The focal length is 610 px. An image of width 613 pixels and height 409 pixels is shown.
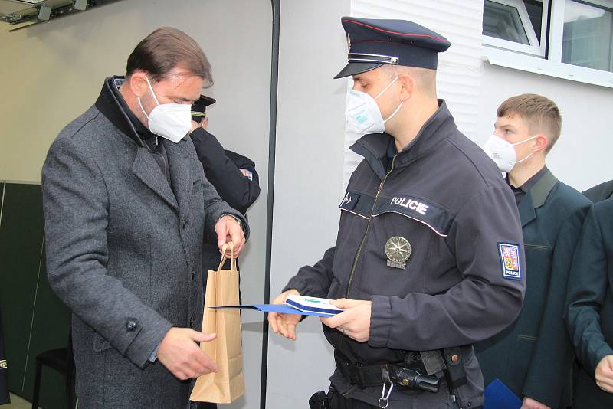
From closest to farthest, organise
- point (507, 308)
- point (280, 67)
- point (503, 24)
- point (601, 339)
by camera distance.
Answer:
point (507, 308) < point (601, 339) < point (280, 67) < point (503, 24)

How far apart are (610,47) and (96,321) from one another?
4532 millimetres

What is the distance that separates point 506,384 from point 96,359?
5.22 ft

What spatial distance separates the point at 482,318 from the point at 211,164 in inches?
78.1

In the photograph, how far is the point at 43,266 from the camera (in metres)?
4.58

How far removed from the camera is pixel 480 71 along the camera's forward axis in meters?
3.53

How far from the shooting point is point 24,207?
4828mm

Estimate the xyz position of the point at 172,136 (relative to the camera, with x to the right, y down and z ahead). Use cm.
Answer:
(-44, -22, 199)

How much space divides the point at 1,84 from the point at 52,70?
1.10m

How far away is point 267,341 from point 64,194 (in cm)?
187

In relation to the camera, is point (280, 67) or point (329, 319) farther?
point (280, 67)

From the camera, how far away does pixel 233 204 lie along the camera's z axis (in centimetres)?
323

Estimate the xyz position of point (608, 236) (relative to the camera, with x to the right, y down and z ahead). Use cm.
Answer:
(107, 11, 216)

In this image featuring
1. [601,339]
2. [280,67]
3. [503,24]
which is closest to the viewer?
[601,339]

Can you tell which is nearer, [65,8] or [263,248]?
[263,248]

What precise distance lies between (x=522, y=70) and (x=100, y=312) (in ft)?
10.3

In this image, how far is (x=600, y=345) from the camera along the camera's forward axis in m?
2.02

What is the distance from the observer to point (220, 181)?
3.20m

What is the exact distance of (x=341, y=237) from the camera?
1.88 m

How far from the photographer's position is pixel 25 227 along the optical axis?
480cm

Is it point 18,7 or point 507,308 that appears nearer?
point 507,308

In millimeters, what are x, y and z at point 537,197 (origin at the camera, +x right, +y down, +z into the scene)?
(951, -30, 2512)

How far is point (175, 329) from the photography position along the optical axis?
1701mm
